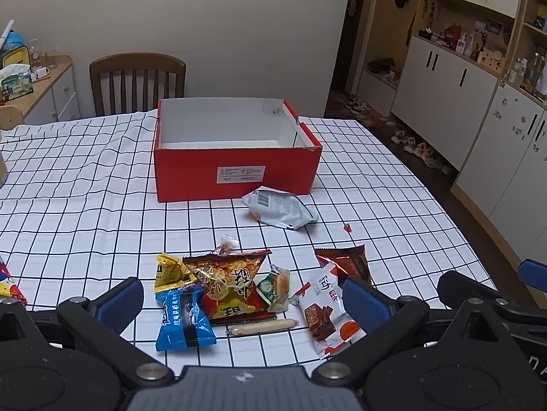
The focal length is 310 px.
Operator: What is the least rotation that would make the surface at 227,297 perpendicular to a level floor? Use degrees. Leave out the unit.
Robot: 28
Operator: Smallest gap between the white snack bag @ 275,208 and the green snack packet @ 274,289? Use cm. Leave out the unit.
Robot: 10.5
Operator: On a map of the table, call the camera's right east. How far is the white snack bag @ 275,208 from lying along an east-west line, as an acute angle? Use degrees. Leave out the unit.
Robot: 9
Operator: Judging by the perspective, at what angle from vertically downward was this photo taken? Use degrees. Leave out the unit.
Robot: 50
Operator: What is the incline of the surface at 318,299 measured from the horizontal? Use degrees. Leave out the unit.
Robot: 48
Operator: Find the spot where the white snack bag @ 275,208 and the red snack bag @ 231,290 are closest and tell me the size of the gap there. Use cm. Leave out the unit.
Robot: 13.0
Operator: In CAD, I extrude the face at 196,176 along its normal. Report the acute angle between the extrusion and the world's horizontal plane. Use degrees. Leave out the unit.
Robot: 3
